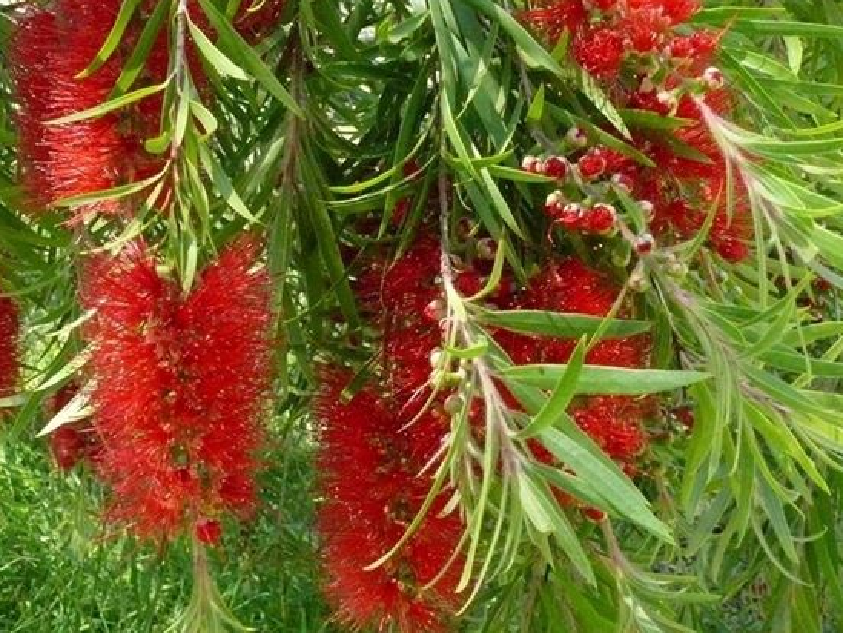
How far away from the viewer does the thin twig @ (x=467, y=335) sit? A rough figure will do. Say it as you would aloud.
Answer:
Sixty-four centimetres.
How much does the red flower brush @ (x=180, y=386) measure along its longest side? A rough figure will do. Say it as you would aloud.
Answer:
Ten centimetres.
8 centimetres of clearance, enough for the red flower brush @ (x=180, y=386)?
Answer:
Yes.
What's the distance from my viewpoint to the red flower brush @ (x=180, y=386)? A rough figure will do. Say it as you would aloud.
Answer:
Sixty-five centimetres.
